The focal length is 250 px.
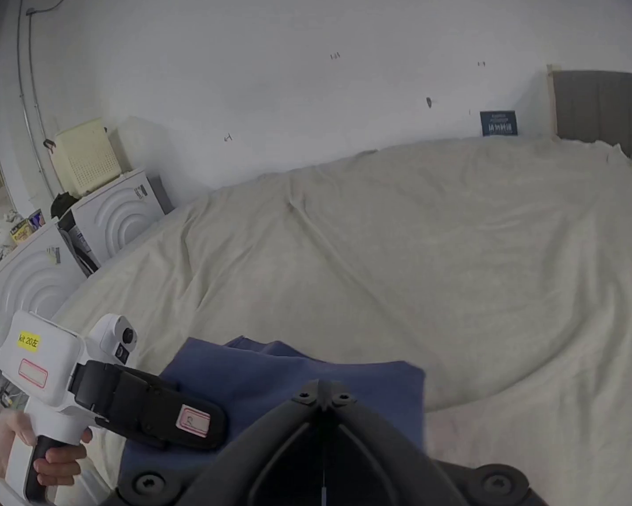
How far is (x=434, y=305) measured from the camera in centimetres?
23.1

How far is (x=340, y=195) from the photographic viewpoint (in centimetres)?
56.5

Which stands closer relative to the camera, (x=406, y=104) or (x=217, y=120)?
(x=406, y=104)

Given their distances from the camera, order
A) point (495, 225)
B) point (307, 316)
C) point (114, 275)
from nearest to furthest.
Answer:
point (307, 316) < point (495, 225) < point (114, 275)

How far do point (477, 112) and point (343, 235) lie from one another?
3.155ft

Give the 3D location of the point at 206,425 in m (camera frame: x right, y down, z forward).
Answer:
(-0.080, 0.122, 0.141)

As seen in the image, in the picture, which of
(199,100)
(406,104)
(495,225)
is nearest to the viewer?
(495,225)

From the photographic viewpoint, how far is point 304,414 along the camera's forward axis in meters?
0.071

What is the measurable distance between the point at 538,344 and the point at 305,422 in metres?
0.211

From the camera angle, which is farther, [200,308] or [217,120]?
[217,120]

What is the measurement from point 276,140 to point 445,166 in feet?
2.765

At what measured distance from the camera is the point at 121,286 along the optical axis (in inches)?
21.30

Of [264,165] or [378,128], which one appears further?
[264,165]

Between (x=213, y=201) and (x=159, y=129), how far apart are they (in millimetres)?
776

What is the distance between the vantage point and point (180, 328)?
31.4 centimetres

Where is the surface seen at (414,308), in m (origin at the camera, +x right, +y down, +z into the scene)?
(0.100, 0.055, 0.237)

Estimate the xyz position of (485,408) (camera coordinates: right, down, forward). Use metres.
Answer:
(0.123, 0.110, 0.130)

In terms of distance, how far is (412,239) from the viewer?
1.101 feet

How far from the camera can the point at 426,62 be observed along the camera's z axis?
0.782 m

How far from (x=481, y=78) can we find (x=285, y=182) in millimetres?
941

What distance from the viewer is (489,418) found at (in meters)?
0.123

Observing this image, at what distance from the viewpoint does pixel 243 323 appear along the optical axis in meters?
0.291

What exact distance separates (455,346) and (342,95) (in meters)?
1.086
